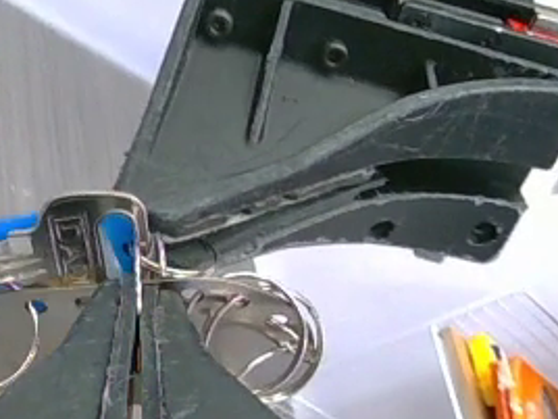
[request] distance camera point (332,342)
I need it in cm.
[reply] Roughly 94.3 cm.
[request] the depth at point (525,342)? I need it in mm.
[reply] Roughly 722 mm from the viewpoint.
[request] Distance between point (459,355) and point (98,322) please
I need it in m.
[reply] Estimated: 0.596 m.
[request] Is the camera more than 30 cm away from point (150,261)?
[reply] nope
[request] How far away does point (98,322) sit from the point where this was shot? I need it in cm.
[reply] That's 11.7 cm.
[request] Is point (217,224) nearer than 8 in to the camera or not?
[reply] yep
